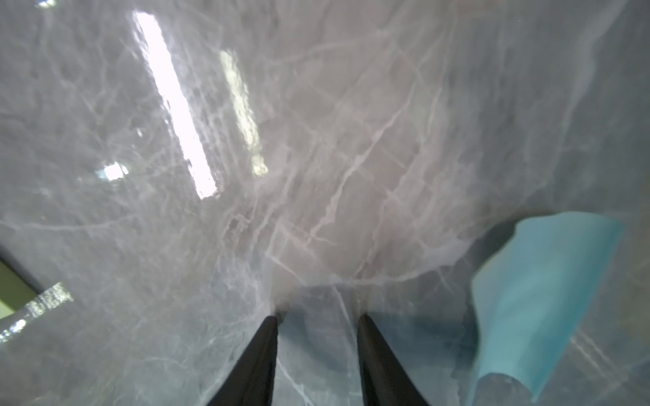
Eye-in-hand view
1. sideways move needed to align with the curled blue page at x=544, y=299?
3.5 inches to the right or so.
